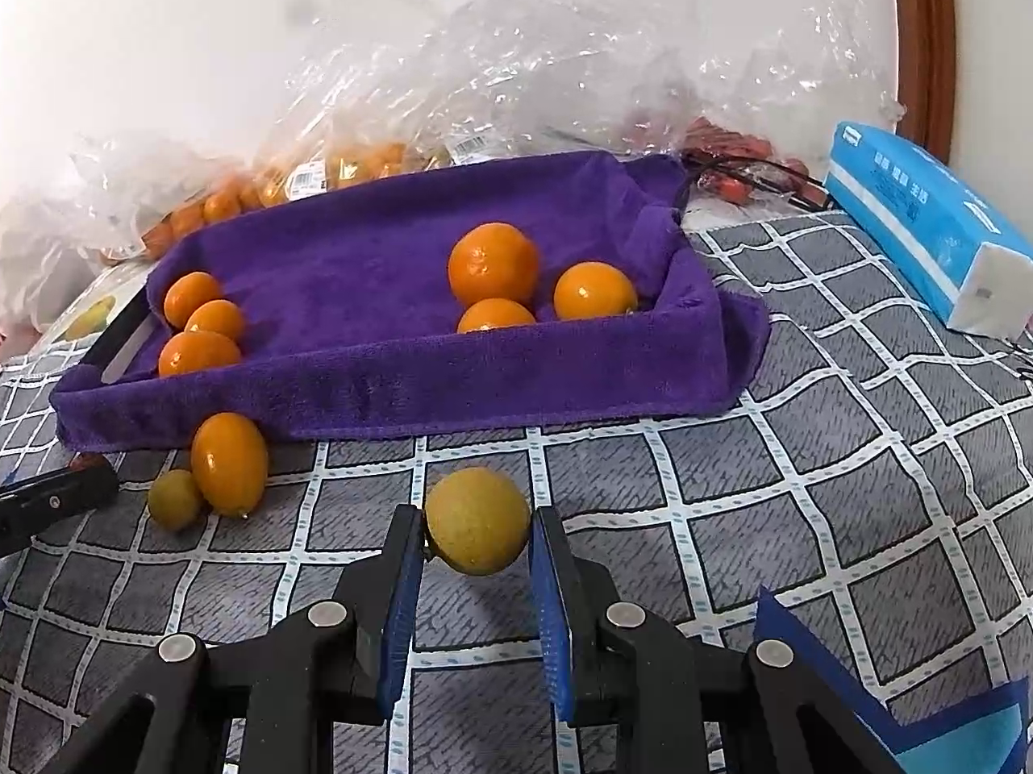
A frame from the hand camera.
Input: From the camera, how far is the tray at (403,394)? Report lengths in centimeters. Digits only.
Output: 17.8
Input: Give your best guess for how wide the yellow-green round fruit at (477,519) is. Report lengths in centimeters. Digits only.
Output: 2.4
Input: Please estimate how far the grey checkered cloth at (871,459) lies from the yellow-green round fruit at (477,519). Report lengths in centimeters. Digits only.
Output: 13.4
